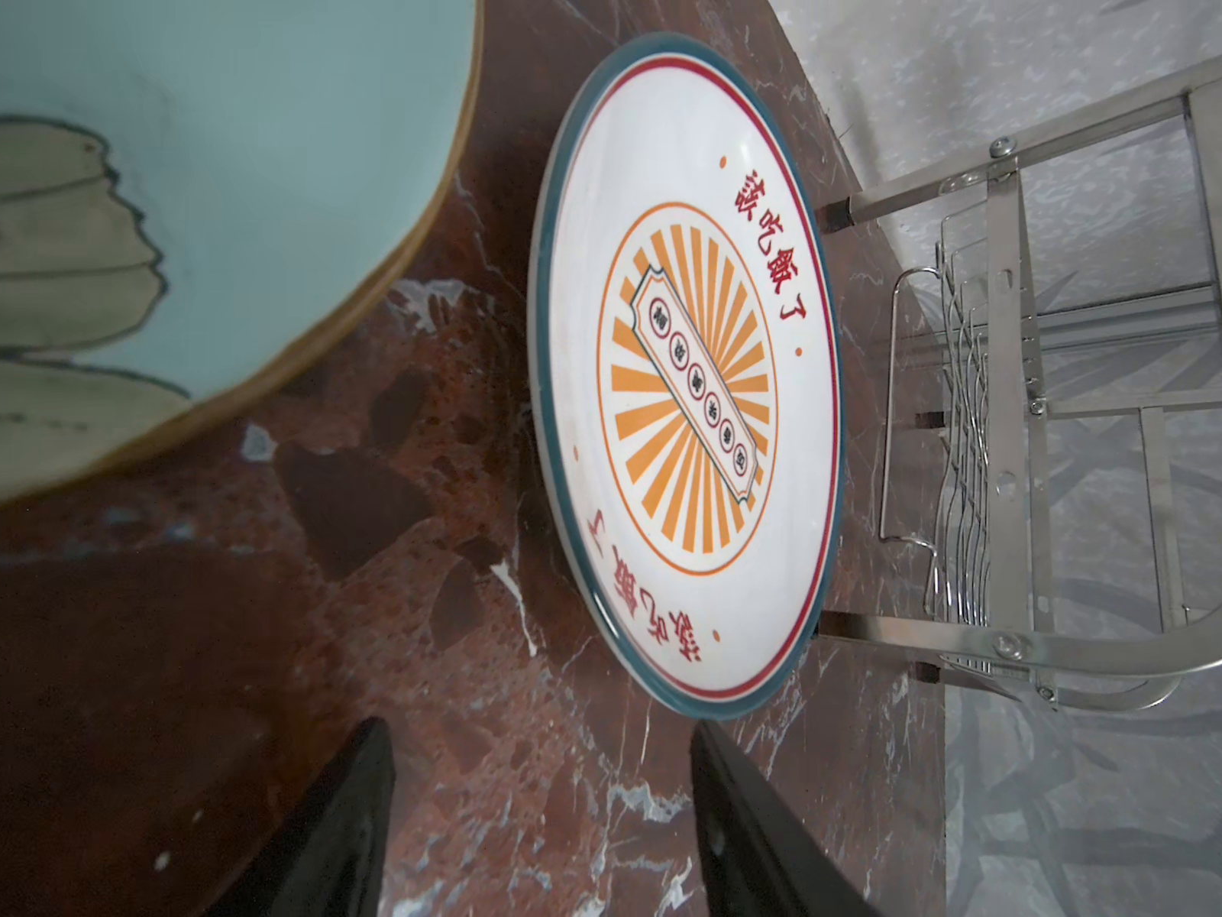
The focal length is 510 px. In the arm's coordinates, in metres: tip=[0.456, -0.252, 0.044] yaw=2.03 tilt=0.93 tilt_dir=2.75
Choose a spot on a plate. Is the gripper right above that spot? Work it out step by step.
Plate: at (686, 371)
Where the gripper would land: (446, 709)
Error right in the picture ≈ 0.092 m
Error up in the picture ≈ 0.087 m
Picture right, in the arm's axes = (cos(yaw), sin(yaw)) = (cos(2.03), sin(2.03)) = (-0.443, 0.896)
Picture up, in the arm's axes = (-sin(yaw), cos(yaw)) = (-0.896, -0.443)
Move = error right × picture right + error up × picture up = 0.092 × (-0.443, 0.896) + 0.087 × (-0.896, -0.443) = (-0.119, 0.044) m
Target = tip + move = (0.456, -0.252) + (-0.119, 0.044) = (0.337, -0.208) m
Length of the move = √((-0.119)² + 0.044²) = 0.127 m
Lined up (within 0.02 m)? 0.127 ≥ 0.02, so no
